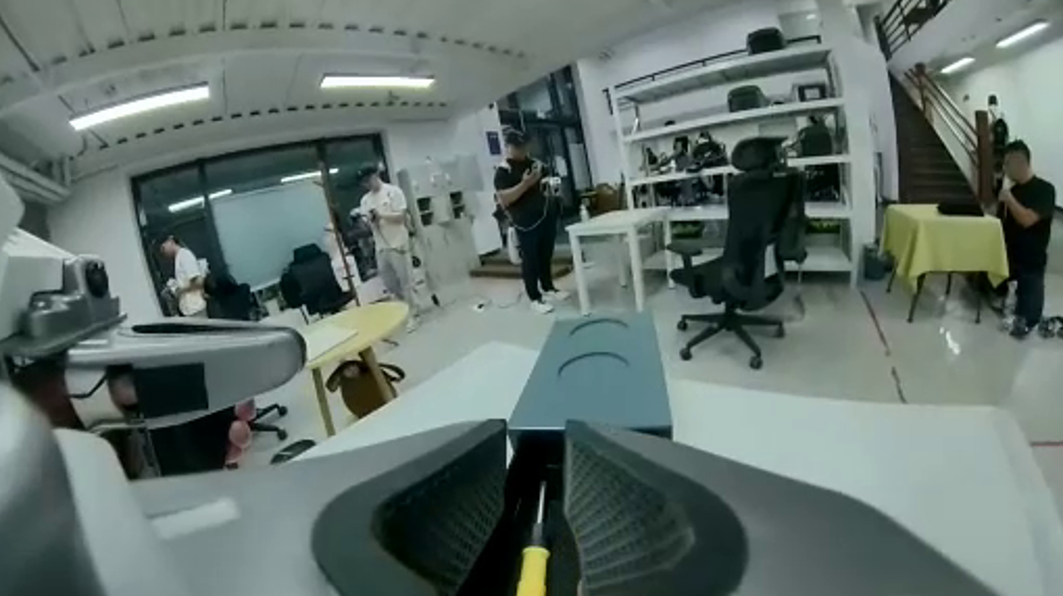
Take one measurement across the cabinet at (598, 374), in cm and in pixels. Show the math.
Physical span ≈ 14.6 cm
Edge pixels: (528, 378), (663, 371)
Span in pixels = √((663 − 528)² + (378 − 371)²) = 135 px
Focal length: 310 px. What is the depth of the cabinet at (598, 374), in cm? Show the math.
Depth = focal length × physical span ÷ span in pixels = 310 × 14.6 ÷ 135 = 33.5 cm
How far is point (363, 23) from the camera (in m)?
2.074
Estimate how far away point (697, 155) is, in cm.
255.3
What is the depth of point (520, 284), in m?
3.849
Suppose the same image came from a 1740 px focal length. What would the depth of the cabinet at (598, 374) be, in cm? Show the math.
Depth = focal length × physical span ÷ span in pixels = 1740 × 14.6 ÷ 135 = 188.2 cm
